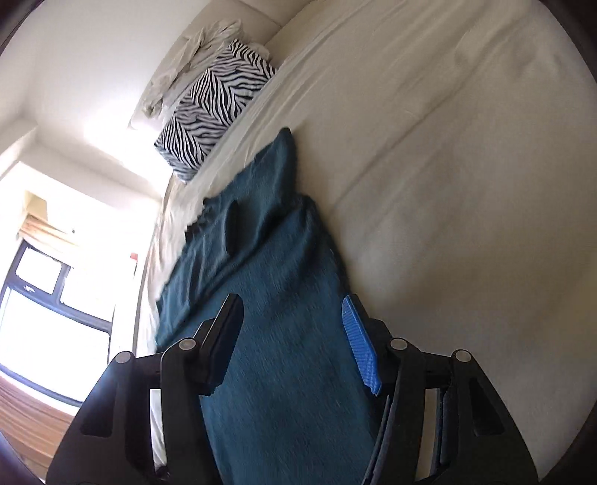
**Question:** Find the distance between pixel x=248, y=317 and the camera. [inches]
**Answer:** 8.3

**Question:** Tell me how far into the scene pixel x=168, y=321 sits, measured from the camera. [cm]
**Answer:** 38.3

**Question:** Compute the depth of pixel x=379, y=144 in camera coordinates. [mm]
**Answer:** 170

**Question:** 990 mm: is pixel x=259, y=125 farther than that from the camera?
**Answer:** No.

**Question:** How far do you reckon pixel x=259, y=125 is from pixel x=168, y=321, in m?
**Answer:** 0.427

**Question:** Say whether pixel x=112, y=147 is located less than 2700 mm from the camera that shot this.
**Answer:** Yes.

